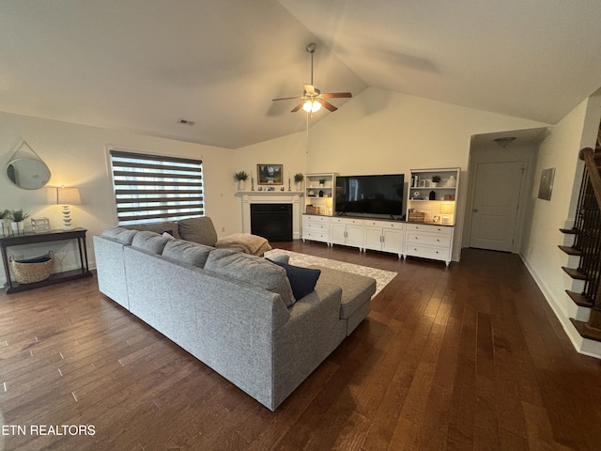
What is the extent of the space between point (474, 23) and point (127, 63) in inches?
143

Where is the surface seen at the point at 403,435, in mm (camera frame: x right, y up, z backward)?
(586, -1196, -1370)

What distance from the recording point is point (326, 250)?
557 centimetres

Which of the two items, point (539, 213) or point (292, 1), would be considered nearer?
point (292, 1)

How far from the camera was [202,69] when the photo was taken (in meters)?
3.28

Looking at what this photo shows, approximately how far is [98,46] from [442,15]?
341cm

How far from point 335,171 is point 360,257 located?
7.87 ft

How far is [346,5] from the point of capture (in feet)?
7.77

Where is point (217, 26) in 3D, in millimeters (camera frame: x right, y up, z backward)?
(-943, 2254, -2729)

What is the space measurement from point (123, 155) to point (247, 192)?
271cm

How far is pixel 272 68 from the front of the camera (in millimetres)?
3699

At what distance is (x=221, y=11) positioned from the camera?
256 cm

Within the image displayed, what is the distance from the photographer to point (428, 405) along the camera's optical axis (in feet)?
5.14

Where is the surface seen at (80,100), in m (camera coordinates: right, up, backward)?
(-3.06, 1.74, -3.34)

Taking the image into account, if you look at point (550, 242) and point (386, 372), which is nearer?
point (386, 372)

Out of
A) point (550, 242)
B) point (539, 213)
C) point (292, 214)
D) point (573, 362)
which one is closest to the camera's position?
point (573, 362)

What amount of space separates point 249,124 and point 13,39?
335cm

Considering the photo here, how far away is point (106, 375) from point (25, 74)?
3412 mm

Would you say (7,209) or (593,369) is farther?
(7,209)

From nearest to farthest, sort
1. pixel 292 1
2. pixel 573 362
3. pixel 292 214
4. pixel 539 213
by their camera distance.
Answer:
pixel 573 362, pixel 292 1, pixel 539 213, pixel 292 214

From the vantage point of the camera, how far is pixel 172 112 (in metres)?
4.09

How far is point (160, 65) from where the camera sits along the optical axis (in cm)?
301

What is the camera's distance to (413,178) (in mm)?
4973
